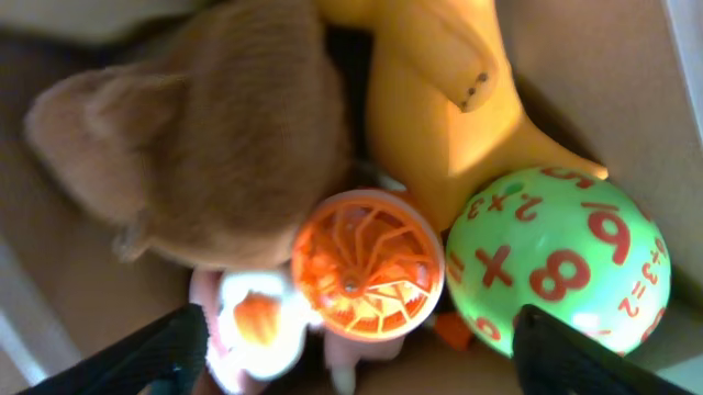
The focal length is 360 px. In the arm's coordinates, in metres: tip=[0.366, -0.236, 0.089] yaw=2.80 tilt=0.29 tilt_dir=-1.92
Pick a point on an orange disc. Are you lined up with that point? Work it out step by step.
Orange disc: at (367, 251)
Spot straight below the gripper: (350, 300)
Offset right in the image ≈ 0.005 m
Offset up in the image ≈ 0.016 m
Image right, in the arm's axes = (cos(yaw), sin(yaw)) = (cos(2.80), sin(2.80)) = (-0.942, 0.335)
Image up, in the arm's axes = (-sin(yaw), cos(yaw)) = (-0.335, -0.942)
Move = offset right × image right + offset up × image up = 0.005 × (-0.942, 0.335) + 0.016 × (-0.335, -0.942) = (-0.010, -0.013) m
New position = tip + move = (0.366, -0.236) + (-0.010, -0.013) = (0.356, -0.249) m
Distance to move = √((-0.010)² + (-0.013)²) = 0.016 m
Lined up (within 0.02 m)? 0.016 < 0.02, so yes
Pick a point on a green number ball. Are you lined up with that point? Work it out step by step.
Green number ball: at (555, 245)
Spot straight below the gripper: (350, 300)
Offset right in the image ≈ 0.053 m
Offset up in the image ≈ 0.022 m
Image right, in the arm's axes = (cos(yaw), sin(yaw)) = (cos(2.80), sin(2.80)) = (-0.942, 0.335)
Image up, in the arm's axes = (-sin(yaw), cos(yaw)) = (-0.335, -0.942)
Move = offset right × image right + offset up × image up = 0.053 × (-0.942, 0.335) + 0.022 × (-0.335, -0.942) = (-0.057, -0.003) m
New position = tip + move = (0.366, -0.236) + (-0.057, -0.003) = (0.309, -0.239) m
Distance to move = √((-0.057)² + (-0.003)²) = 0.057 m
Lined up (within 0.02 m)? 0.057 ≥ 0.02, so no
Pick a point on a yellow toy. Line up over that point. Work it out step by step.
Yellow toy: at (455, 136)
Spot straight below the gripper: (350, 300)
Offset right in the image ≈ 0.030 m
Offset up in the image ≈ 0.049 m
Image right, in the arm's axes = (cos(yaw), sin(yaw)) = (cos(2.80), sin(2.80)) = (-0.942, 0.335)
Image up, in the arm's axes = (-sin(yaw), cos(yaw)) = (-0.335, -0.942)
Move = offset right × image right + offset up × image up = 0.030 × (-0.942, 0.335) + 0.049 × (-0.335, -0.942) = (-0.045, -0.036) m
New position = tip + move = (0.366, -0.236) + (-0.045, -0.036) = (0.321, -0.272) m
Distance to move = √((-0.045)² + (-0.036)²) = 0.058 m
Lined up before moving (within 0.02 m)? 0.058 ≥ 0.02, so no
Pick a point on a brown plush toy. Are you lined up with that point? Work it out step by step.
Brown plush toy: at (189, 140)
Spot straight below the gripper: (350, 300)
Offset right in the image ≈ -0.046 m
Offset up in the image ≈ 0.047 m
Image right, in the arm's axes = (cos(yaw), sin(yaw)) = (cos(2.80), sin(2.80)) = (-0.942, 0.335)
Image up, in the arm's axes = (-sin(yaw), cos(yaw)) = (-0.335, -0.942)
Move = offset right × image right + offset up × image up = -0.046 × (-0.942, 0.335) + 0.047 × (-0.335, -0.942) = (0.028, -0.060) m
New position = tip + move = (0.366, -0.236) + (0.028, -0.060) = (0.394, -0.296) m
Distance to move = √(0.028² + (-0.060)²) = 0.066 m
Lined up (within 0.02 m)? 0.066 ≥ 0.02, so no
